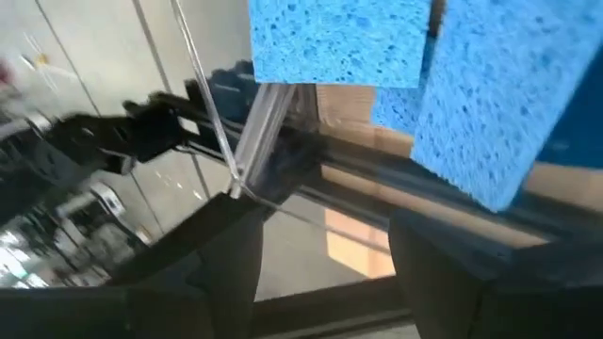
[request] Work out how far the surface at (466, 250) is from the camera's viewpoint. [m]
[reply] around 0.074 metres
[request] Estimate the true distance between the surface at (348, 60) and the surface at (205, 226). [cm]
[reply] around 14.7 centimetres
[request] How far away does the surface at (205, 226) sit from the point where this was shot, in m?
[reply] around 0.219 metres
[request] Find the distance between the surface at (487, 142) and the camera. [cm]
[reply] around 15.7 centimetres
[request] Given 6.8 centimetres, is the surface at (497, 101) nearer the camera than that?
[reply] nope
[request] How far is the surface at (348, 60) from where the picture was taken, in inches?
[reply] around 7.1 inches
